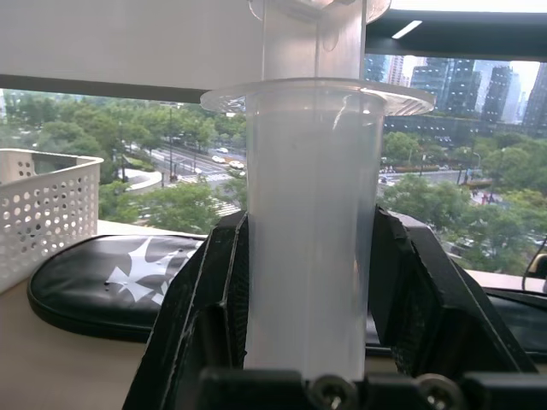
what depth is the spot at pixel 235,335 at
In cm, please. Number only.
6.6
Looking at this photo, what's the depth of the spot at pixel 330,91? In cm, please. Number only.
7.8
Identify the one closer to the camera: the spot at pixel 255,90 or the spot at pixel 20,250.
spot at pixel 255,90
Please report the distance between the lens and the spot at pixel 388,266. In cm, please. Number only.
7.7
